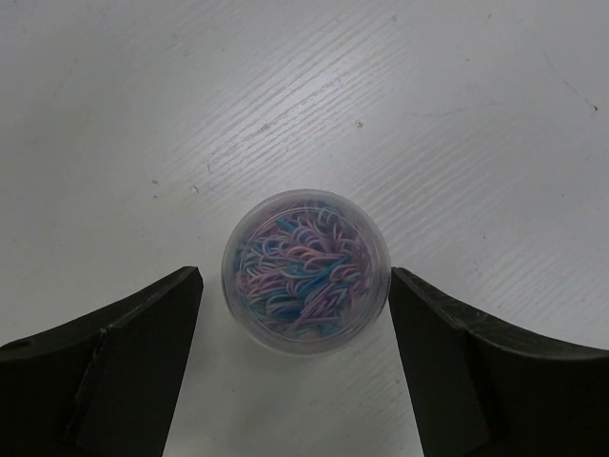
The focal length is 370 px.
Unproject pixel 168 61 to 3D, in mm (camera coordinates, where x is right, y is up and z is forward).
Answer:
(-65, 81, 173)

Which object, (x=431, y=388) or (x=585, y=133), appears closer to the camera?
(x=431, y=388)

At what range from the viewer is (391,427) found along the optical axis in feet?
0.60

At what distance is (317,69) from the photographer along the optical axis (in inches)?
6.99

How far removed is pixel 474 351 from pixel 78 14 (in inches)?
8.23

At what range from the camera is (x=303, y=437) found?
181 millimetres

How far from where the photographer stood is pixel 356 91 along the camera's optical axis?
0.18 m

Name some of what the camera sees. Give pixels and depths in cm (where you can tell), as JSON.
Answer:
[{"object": "clear round jar", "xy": [305, 271]}, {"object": "table", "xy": [456, 115], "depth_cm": 18.3}]

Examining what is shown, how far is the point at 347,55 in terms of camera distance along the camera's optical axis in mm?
179

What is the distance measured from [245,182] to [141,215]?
0.05 m

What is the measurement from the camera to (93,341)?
7.7 cm

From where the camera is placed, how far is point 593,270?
0.19 metres

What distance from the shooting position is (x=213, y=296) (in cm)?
17.6

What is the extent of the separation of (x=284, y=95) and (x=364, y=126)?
0.04m

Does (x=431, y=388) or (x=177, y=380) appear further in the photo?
(x=177, y=380)

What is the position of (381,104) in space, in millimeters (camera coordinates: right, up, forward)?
(36, 63, 180)

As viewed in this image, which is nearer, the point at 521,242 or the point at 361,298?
the point at 361,298

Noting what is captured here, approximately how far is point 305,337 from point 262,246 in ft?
0.12
